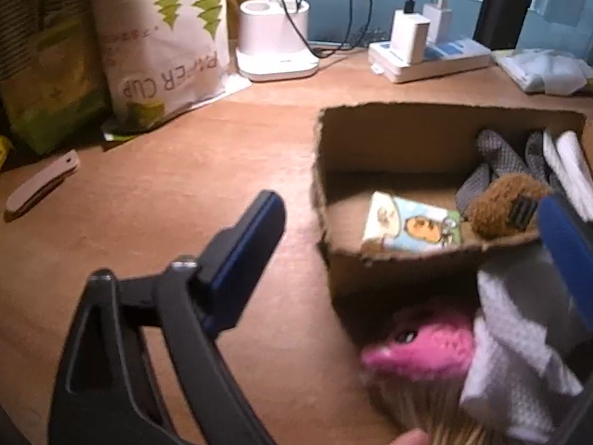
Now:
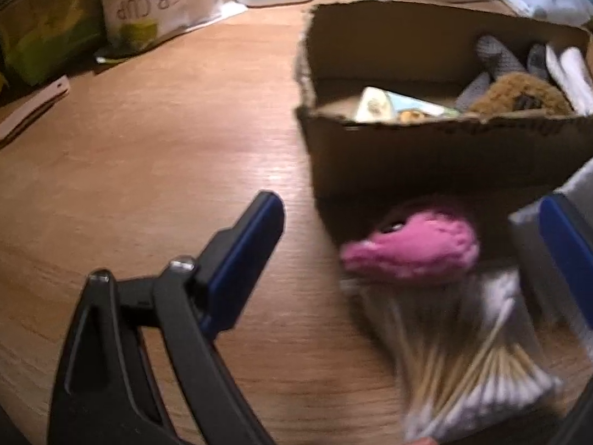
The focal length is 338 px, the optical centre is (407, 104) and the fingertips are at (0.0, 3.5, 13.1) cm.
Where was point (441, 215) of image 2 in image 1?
[446, 326]
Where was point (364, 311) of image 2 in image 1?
[379, 395]
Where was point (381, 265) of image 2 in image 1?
[396, 370]
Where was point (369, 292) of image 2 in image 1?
[385, 385]
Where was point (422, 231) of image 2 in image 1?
[430, 346]
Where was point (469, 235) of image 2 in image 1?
[468, 342]
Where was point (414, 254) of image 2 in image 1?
[424, 364]
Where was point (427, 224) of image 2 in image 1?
[434, 337]
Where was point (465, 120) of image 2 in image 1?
[467, 247]
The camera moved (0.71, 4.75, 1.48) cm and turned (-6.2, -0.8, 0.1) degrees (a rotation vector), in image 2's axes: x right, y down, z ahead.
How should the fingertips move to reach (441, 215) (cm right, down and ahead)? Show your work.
Same point in image 1: (446, 326)
Lens distortion: too large to triangulate
Depth by eye ≈ 13.4 cm
Right of the camera ≈ 1.4 cm
Down from the camera ≈ 4.6 cm
From the fingertips = (right, down, depth) - fingertips = (1.4, 4.6, 13.4) - (0.0, 3.5, 13.1) = (1.4, 1.1, 0.3) cm
Would closing now pinch that exact spot? maybe
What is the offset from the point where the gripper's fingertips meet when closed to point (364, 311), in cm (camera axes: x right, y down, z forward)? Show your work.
Same point in image 1: (379, 395)
Lens distortion: too large to triangulate
Depth by eye ≈ 13.4 cm
Right of the camera ≈ -2.0 cm
Down from the camera ≈ 9.6 cm
From the fingertips = (right, down, depth) - fingertips = (-2.0, 9.6, 13.4) - (0.0, 3.5, 13.1) = (-2.0, 6.1, 0.3) cm
Would closing now pinch that exact spot? no
